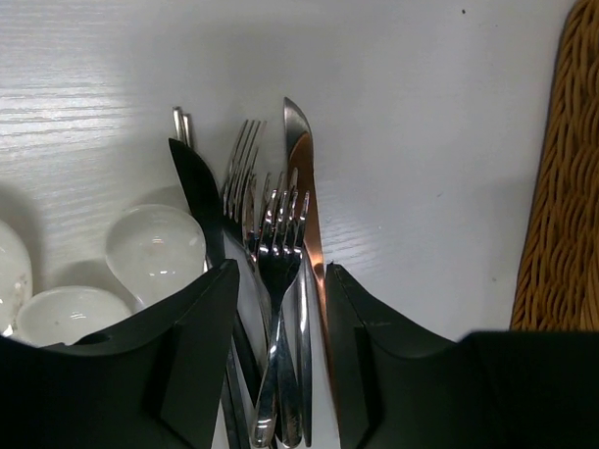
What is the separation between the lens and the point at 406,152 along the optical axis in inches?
8.49

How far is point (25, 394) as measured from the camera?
40mm

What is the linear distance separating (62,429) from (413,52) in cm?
21.0

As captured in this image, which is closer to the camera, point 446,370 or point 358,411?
point 446,370

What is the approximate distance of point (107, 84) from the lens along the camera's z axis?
0.157m

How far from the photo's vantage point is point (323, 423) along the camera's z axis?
256mm

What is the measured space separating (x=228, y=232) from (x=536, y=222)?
20.4 centimetres

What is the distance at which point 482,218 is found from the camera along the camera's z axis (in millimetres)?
250

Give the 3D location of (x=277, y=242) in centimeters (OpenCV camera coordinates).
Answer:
(-1.1, 0.9, 19.2)

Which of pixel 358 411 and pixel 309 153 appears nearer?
pixel 358 411

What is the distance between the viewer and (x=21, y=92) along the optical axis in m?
0.148

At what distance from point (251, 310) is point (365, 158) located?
0.339ft

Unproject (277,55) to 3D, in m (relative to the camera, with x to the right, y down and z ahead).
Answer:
(-0.010, -0.078, 0.177)

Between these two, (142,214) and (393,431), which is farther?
(142,214)

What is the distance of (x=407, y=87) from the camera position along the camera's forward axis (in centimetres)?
20.4

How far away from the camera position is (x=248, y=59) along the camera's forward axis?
17.3cm

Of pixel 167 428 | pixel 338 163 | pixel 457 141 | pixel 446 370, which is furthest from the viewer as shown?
pixel 457 141

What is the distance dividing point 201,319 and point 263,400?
0.486ft

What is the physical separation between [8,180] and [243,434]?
0.612ft

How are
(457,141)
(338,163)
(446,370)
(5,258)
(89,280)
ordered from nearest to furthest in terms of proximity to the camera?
(446,370) → (5,258) → (89,280) → (338,163) → (457,141)

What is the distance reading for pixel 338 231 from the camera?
0.216 m

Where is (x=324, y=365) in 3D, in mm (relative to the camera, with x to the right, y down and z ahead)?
(16, 88, 241)

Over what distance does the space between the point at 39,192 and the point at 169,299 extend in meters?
0.101
